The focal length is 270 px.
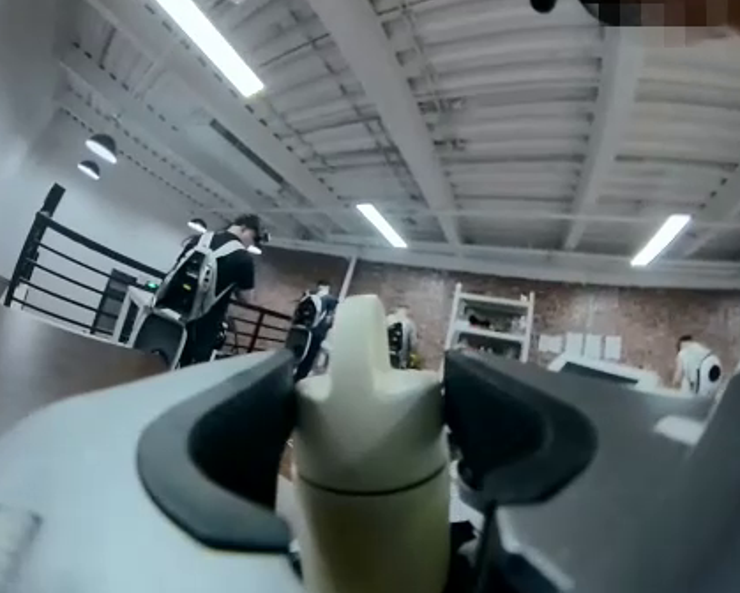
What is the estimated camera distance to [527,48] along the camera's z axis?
41.09 inches

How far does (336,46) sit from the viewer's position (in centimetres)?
136.4

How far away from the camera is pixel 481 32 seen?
103.7 centimetres

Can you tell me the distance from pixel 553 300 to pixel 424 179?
8.441ft

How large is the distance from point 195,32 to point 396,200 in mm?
2989

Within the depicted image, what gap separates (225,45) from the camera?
3.198 feet

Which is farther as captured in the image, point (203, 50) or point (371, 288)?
point (371, 288)

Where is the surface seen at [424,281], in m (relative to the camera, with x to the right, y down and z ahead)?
(0.872, -0.223, 4.227)

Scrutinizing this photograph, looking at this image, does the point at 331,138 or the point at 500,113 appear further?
the point at 331,138

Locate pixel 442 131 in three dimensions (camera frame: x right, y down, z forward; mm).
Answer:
(665, -1436, 2007)

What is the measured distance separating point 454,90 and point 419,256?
2902mm

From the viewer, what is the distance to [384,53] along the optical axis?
4.193 ft

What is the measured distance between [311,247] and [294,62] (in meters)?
3.713

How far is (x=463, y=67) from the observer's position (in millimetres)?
1332

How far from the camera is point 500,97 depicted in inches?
58.70

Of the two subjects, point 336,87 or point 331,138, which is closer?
point 336,87

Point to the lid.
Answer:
(362,364)

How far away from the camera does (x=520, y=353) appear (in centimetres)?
314.2
